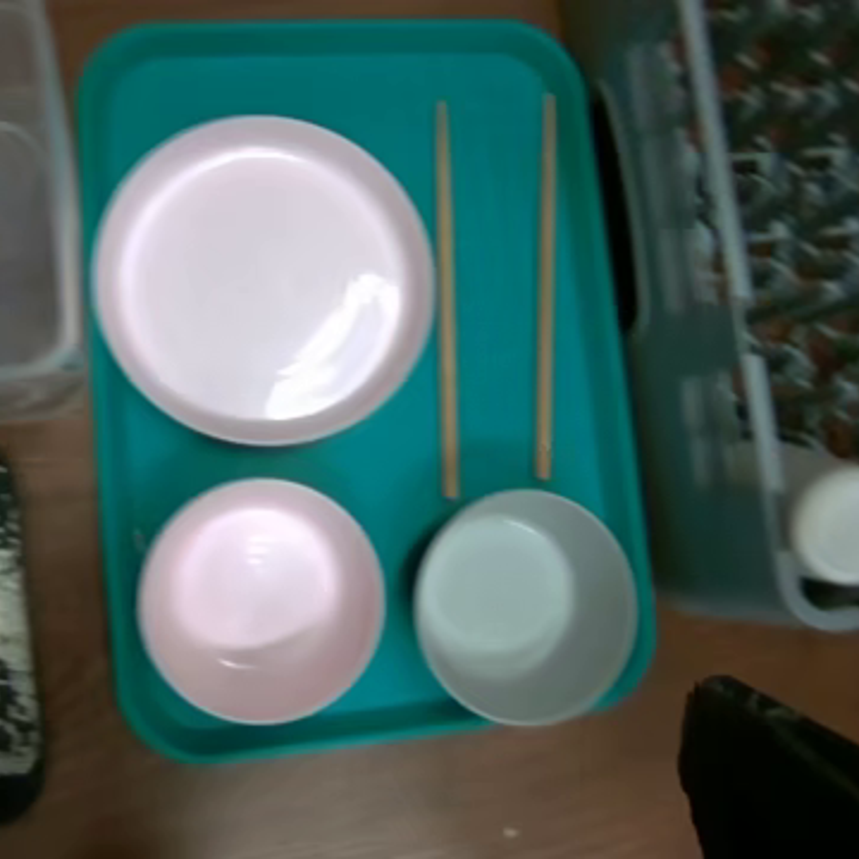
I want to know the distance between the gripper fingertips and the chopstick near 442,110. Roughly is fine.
18 inches.

